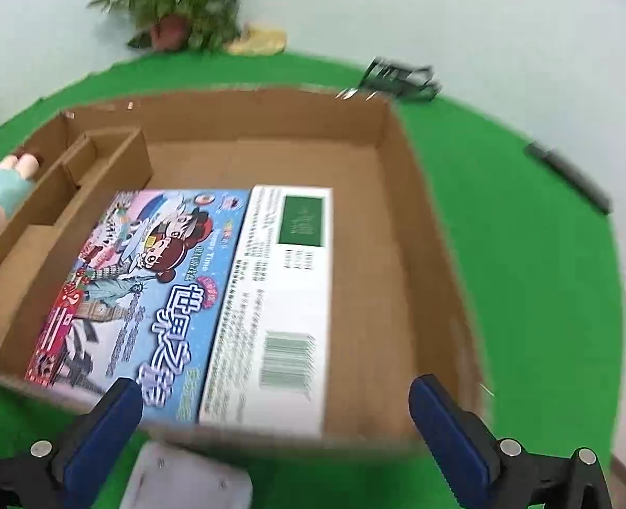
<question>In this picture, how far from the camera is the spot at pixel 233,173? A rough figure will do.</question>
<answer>It's about 34 cm away.</answer>
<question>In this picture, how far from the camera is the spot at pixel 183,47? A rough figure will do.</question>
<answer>It's about 89 cm away.</answer>
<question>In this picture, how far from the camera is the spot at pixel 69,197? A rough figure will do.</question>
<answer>It's about 27 cm away.</answer>
